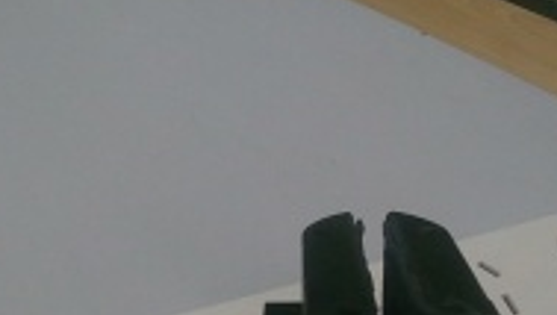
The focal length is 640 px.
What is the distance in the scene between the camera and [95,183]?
27.1 centimetres

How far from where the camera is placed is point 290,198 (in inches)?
10.49

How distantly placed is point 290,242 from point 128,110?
109 millimetres

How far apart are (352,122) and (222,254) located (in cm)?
9.7

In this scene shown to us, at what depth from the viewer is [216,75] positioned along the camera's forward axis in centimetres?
32.8

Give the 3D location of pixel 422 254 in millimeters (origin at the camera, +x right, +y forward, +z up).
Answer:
(19, 85, -13)

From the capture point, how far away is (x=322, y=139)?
29.3 centimetres

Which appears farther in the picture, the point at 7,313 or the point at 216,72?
the point at 216,72

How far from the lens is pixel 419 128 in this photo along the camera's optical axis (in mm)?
299

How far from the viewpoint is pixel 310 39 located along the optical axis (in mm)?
352

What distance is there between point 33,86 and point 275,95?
11.7 cm

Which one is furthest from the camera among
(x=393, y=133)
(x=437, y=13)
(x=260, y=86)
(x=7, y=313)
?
(x=437, y=13)

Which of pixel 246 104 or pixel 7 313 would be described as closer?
pixel 7 313

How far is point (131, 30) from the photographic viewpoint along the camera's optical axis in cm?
35.6

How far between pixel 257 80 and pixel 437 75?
91 mm

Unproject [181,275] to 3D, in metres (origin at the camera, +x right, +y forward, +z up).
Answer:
(-0.036, 0.237, -0.044)

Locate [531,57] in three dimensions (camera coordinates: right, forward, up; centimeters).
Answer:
(14.7, 37.5, 5.8)

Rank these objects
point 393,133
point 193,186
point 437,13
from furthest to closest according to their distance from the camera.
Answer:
point 437,13, point 393,133, point 193,186

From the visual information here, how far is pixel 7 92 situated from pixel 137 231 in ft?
0.373

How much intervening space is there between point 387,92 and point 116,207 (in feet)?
0.466

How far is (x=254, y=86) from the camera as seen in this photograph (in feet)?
1.055

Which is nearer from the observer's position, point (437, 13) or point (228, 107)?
point (228, 107)

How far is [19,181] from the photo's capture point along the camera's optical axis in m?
0.272
